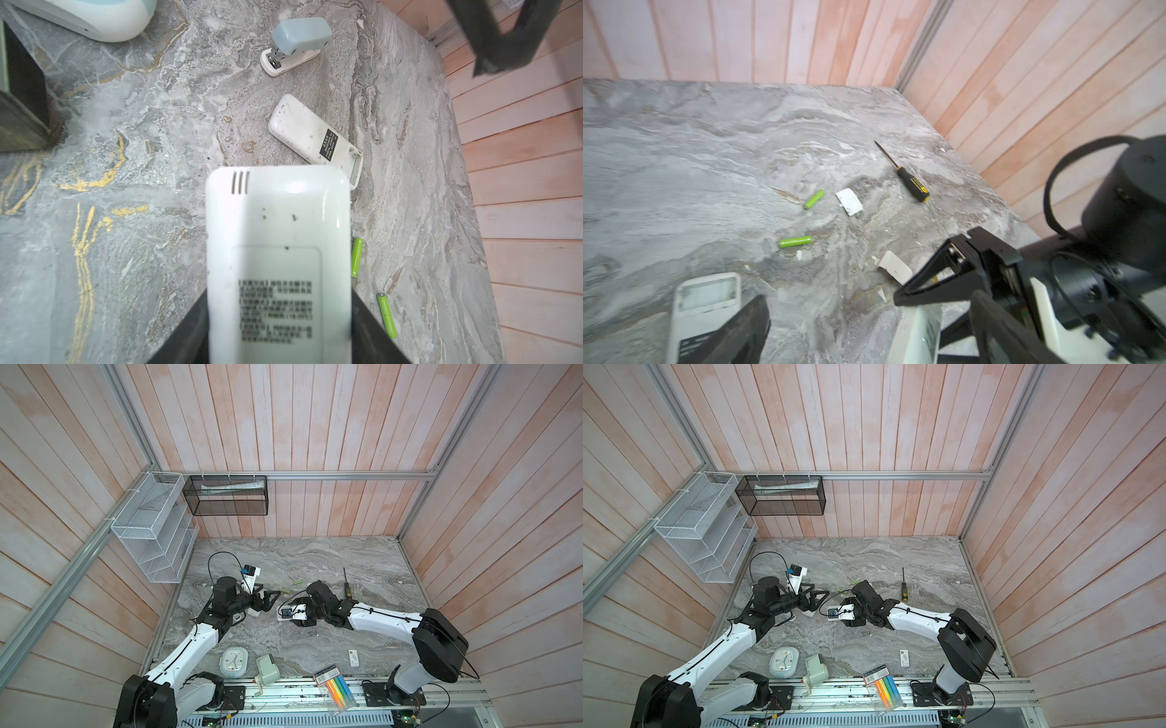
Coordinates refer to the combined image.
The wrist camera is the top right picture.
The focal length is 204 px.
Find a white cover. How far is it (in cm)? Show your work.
Pixel: (849, 202)
Endpoints: (842, 190), (856, 213)
Span in pixels = √((856 − 842)² + (213 − 190)²) = 27 px
Real span ≈ 4.9 cm
Depth = focal length × real span ÷ span in pixels = 204 × 4.9 ÷ 27 = 37.0 cm
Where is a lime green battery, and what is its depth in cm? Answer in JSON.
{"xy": [795, 241], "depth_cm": 28.1}
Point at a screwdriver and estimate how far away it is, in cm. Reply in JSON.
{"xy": [912, 183], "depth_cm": 45.3}
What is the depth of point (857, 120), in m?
0.546
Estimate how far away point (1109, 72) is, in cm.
48.5
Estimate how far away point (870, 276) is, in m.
0.308
